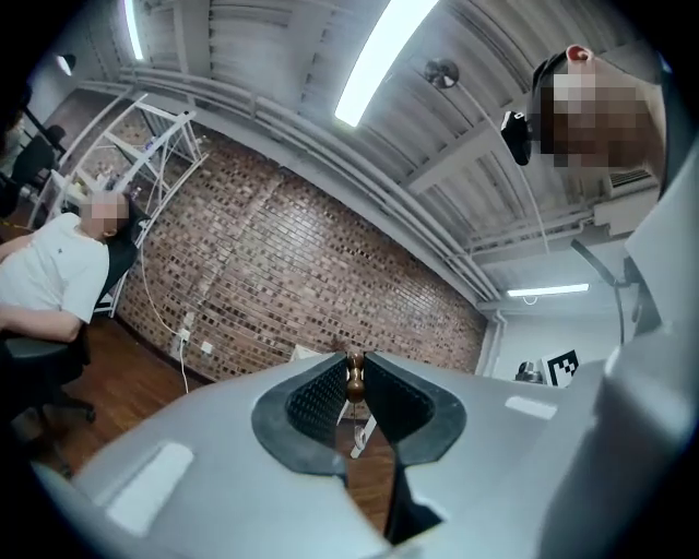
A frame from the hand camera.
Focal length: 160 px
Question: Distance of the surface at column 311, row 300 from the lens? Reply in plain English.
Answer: The camera is 159 centimetres from the surface at column 311, row 300.

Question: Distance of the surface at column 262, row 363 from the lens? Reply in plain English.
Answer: The camera is 132 centimetres from the surface at column 262, row 363.

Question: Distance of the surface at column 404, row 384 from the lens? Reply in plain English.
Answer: The camera is 6 centimetres from the surface at column 404, row 384.

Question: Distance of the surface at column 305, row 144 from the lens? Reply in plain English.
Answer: The camera is 143 centimetres from the surface at column 305, row 144.

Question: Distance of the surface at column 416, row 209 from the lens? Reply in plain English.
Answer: The camera is 166 centimetres from the surface at column 416, row 209.

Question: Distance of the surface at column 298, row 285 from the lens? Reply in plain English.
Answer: The camera is 156 centimetres from the surface at column 298, row 285.

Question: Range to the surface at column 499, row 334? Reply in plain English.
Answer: It's about 266 centimetres away.

